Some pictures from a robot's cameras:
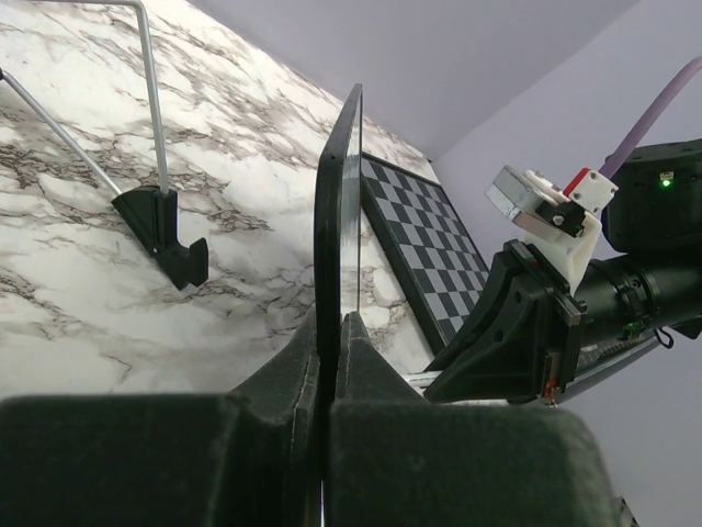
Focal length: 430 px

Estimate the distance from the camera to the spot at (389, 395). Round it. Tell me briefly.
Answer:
Estimated at 8 cm.
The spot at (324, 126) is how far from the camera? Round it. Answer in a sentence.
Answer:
The spot at (324, 126) sits about 62 cm away.
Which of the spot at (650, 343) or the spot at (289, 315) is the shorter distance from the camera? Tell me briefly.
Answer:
The spot at (289, 315), it seems.
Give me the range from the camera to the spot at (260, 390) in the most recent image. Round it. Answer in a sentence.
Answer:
The depth is 8 cm.
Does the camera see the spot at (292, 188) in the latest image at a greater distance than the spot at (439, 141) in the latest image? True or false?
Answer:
false
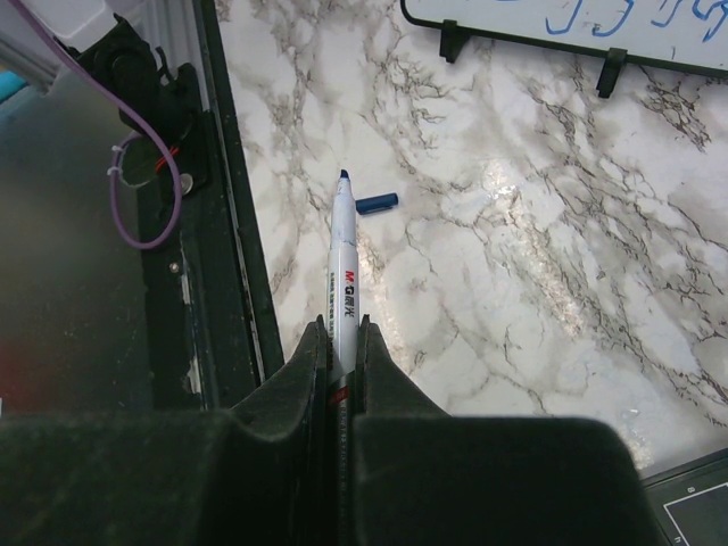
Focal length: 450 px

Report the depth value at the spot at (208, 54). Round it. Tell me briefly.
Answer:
Around 59 cm.
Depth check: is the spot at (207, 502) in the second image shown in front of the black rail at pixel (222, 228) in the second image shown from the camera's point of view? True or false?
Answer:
true
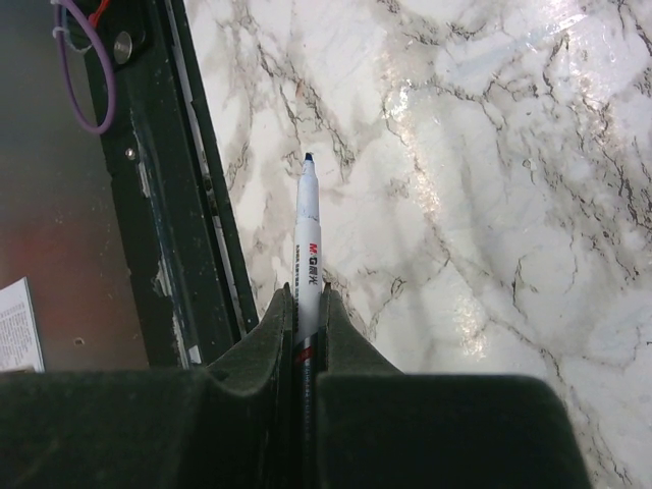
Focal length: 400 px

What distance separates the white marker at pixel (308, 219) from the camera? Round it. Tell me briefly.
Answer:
Approximately 14 cm.
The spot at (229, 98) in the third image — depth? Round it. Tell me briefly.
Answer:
Depth: 32 cm.
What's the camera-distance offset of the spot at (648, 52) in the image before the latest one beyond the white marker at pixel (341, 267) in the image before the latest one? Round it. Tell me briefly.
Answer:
19 cm more distance.
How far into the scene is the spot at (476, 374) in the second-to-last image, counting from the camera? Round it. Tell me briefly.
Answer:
Maybe 35 cm.
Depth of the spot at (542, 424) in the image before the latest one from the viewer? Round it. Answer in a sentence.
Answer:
The spot at (542, 424) in the image before the latest one sits about 3 cm away.
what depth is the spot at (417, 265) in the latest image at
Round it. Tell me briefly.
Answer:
Somewhere near 25 cm.
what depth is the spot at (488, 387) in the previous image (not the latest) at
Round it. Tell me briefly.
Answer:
About 34 cm from the camera.
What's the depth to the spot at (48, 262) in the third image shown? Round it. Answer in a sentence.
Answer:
That's 51 cm.
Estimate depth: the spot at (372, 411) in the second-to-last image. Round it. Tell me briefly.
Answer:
Roughly 8 cm.
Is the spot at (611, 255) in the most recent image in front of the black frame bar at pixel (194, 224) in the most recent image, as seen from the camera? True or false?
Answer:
true
